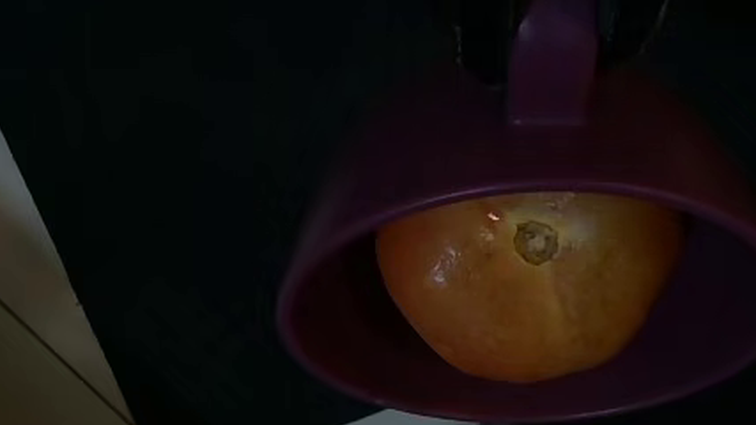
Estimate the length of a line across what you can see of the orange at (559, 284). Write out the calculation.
True size ≈ 5.7 cm
Opposite edges: (392, 298), (670, 276)
Size in the image = √((670 − 392)² + (298 − 276)²) = 279 px
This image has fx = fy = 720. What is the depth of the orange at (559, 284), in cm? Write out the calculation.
Depth = focal length × true size ÷ size in the image = 720 × 5.7 ÷ 279 = 14.7 cm
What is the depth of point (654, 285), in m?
0.14
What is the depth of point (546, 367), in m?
0.14
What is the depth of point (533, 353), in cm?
14.1
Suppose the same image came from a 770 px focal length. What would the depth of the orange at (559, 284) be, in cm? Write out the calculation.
Depth = focal length × true size ÷ size in the image = 770 × 5.7 ÷ 279 = 15.7 cm
